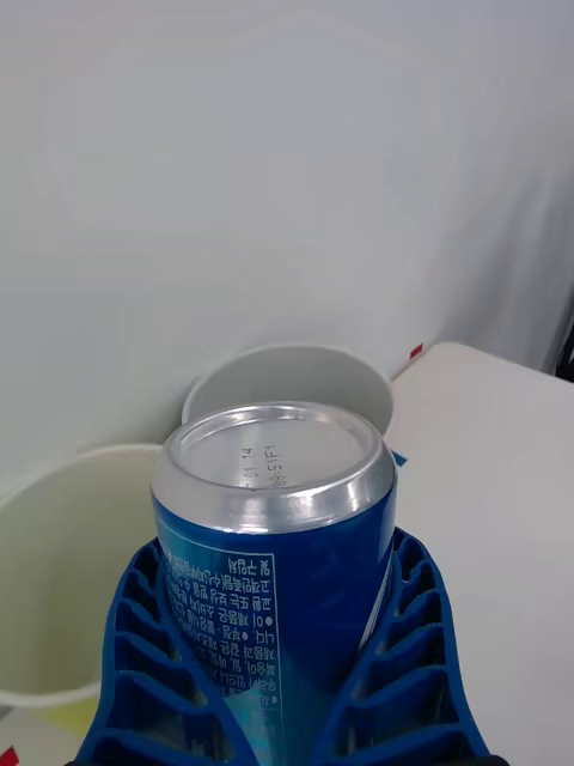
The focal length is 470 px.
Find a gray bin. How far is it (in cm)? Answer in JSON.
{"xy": [287, 375], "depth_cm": 56.1}
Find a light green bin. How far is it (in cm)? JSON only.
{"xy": [53, 576], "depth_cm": 42.6}
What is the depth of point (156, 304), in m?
0.42
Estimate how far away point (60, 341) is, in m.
0.37
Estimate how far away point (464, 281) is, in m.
0.88
